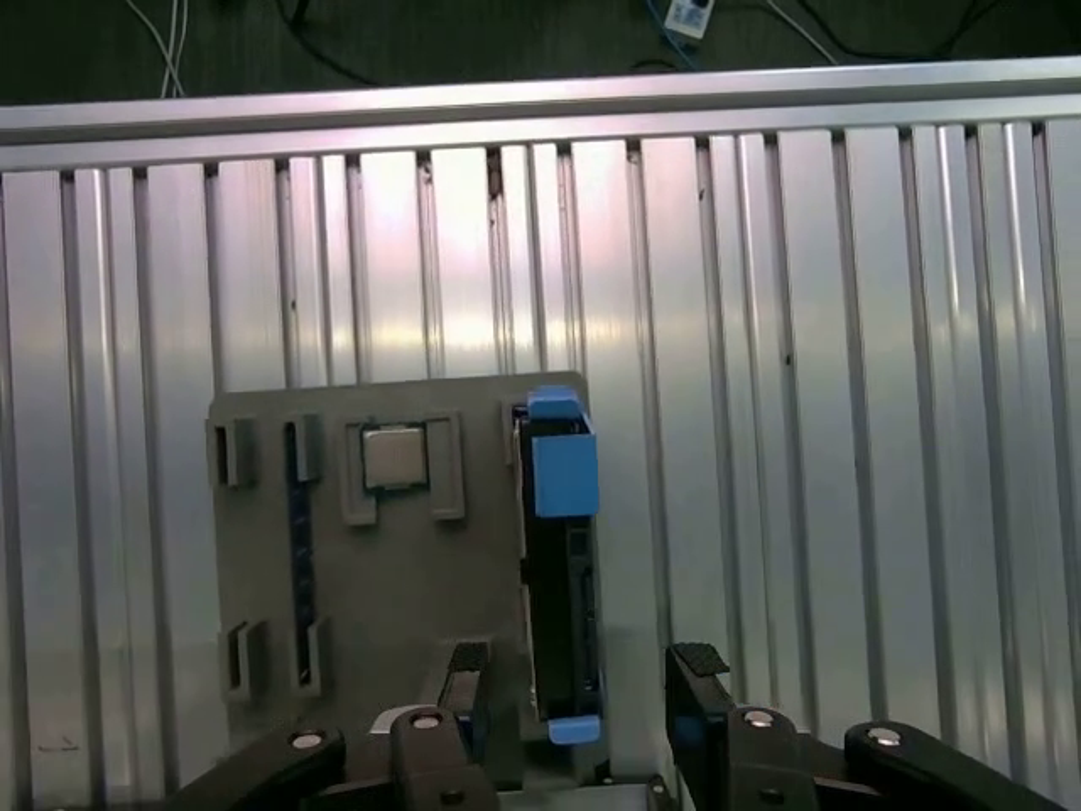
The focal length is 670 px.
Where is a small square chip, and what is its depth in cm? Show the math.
Location: (394, 457)
Opposite edges: (363, 457), (426, 457)
Span in pixels = 426 - 363 = 63 px
True span: about 3.3 cm
Distance = focal length * true span / span in pixels = 670 * 3.3 / 63 = 35.1 cm
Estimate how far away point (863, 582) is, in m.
0.381
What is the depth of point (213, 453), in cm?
34.1
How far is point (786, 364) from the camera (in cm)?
39.0
